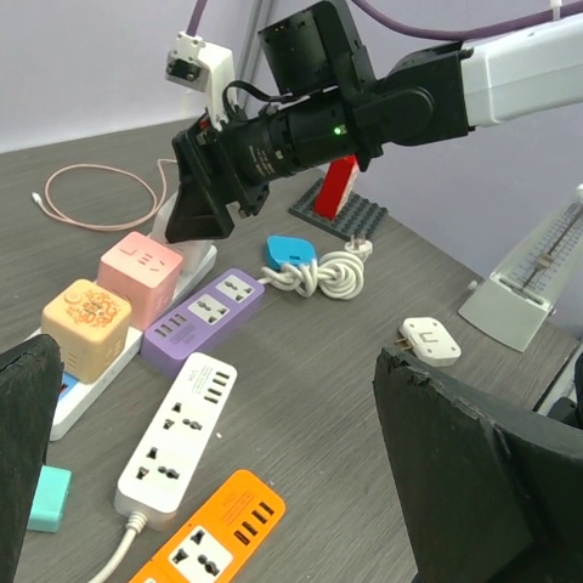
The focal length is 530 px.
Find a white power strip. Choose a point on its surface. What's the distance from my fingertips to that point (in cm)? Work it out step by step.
Where the fingertips would meet: at (217, 357), depth ≈ 14.9 cm
White power strip: at (158, 473), depth ≈ 39.9 cm
Ahead = object depth - fingertip depth = 39.9 - 14.9 = 25.0 cm
Right of the fingertips ≈ -5.0 cm
Down from the fingertips ≈ 11.9 cm
Straight-line distance = sqrt(ahead^2 + right^2 + down^2) = sqrt(25.0^2 + (-5.0)^2 + 11.9^2) = 28.1 cm
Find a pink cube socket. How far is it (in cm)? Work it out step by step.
Position in the image: (140, 266)
Edge pixels: (115, 244), (169, 305)
Size in the image = sqrt((169 - 115)^2 + (305 - 244)^2) = 81 px
Physical size ≈ 7.8 cm
Distance = focal length * physical size / size in the image = 530 * 7.8 / 81 = 51.0 cm
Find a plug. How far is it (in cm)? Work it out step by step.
Position in the image: (426, 339)
Edge pixels: (402, 324), (458, 357)
Size in the image = sqrt((458 - 402)^2 + (357 - 324)^2) = 65 px
Physical size ≈ 7.2 cm
Distance = focal length * physical size / size in the image = 530 * 7.2 / 65 = 58.7 cm
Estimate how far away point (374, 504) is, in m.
0.457
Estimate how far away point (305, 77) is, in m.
0.396
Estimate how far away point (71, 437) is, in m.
0.436
